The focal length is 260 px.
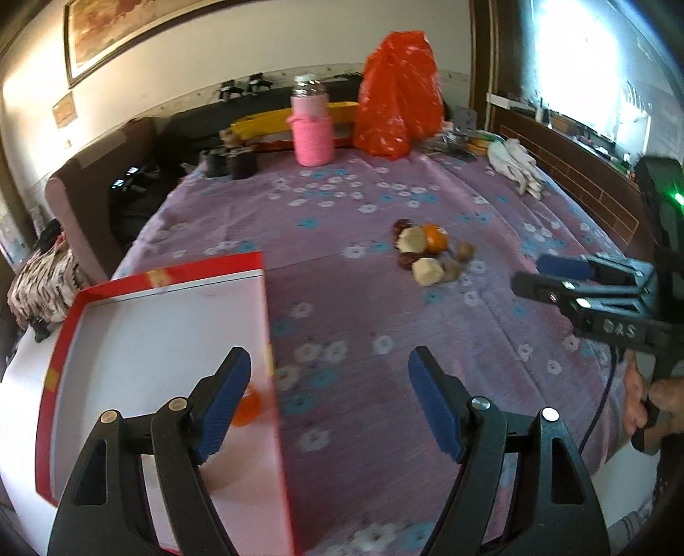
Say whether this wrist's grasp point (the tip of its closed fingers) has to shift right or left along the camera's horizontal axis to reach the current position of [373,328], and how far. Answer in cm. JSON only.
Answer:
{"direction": "right", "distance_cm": 3.9}

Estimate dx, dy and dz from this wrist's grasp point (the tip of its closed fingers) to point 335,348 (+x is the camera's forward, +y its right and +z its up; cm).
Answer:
(8.1, 0.6, -2.1)

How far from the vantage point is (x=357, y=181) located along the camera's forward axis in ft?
1.385

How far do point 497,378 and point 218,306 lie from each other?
0.260m

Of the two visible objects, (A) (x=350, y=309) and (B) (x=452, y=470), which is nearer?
(B) (x=452, y=470)

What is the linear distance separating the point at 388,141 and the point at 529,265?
356 mm

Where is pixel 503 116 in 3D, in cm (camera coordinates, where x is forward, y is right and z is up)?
(103.1, 99.1, 92.6)

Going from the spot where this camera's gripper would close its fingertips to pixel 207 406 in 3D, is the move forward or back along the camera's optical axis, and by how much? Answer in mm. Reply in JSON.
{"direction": "back", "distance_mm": 59}

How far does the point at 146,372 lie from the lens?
18.4 centimetres

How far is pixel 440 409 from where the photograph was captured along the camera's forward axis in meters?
0.075

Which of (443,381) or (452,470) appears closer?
(443,381)

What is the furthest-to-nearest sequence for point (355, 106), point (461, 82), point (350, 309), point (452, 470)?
point (461, 82), point (355, 106), point (350, 309), point (452, 470)

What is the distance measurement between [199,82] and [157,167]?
0.652 metres

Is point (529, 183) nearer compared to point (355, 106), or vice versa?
point (529, 183)

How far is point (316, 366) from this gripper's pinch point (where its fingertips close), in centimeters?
7.7

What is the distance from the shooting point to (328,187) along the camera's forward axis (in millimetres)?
415

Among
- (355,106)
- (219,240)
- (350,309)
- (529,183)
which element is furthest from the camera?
(355,106)

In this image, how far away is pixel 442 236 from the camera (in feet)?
0.899

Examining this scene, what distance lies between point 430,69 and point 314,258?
1.640 ft

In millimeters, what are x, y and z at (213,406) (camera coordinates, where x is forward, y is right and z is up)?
(73, -38, -41)

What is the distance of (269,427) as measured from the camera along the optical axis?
15.8 cm

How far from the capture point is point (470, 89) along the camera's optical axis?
123.2cm

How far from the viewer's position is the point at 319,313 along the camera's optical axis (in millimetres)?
238

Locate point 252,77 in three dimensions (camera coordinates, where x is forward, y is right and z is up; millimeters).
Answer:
(1246, -480, 1276)

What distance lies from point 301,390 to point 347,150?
514mm

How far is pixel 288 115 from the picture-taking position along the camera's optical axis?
0.490 metres
